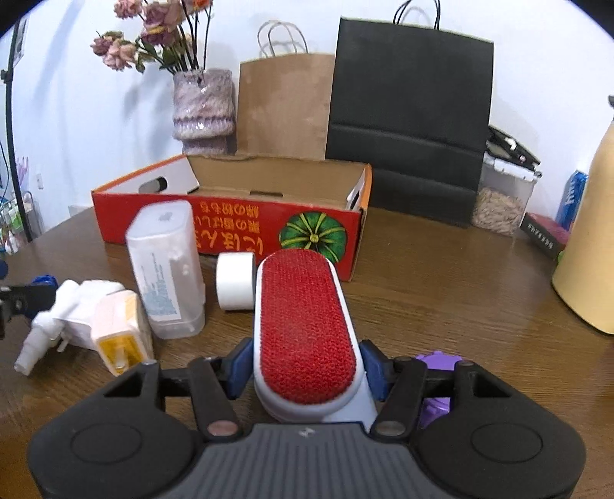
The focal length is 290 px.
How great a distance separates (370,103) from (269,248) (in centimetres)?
30.3

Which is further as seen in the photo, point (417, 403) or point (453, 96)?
point (453, 96)

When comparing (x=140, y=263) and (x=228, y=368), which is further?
(x=140, y=263)

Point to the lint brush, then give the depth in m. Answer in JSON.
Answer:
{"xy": [304, 326], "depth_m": 0.135}

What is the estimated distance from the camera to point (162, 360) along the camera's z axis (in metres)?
0.171

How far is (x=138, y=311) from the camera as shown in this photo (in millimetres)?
159

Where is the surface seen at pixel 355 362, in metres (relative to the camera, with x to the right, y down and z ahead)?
(0.021, 0.037, 0.120)

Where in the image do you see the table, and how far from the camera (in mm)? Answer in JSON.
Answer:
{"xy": [441, 306], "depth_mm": 240}

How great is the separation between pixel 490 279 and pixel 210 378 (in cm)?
31.9

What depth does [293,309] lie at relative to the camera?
0.144 meters

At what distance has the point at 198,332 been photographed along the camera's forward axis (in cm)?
19.7

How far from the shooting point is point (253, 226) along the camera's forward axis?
0.247 meters

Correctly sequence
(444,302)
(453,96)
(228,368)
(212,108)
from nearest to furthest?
(228,368), (444,302), (453,96), (212,108)

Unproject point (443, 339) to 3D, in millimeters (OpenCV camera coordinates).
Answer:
(108, 50, 206)

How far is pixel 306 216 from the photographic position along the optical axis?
0.759ft

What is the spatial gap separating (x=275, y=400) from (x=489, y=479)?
0.285ft

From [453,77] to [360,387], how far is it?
443 millimetres

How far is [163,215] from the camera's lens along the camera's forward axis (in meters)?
0.175

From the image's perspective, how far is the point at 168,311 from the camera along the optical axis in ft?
0.571
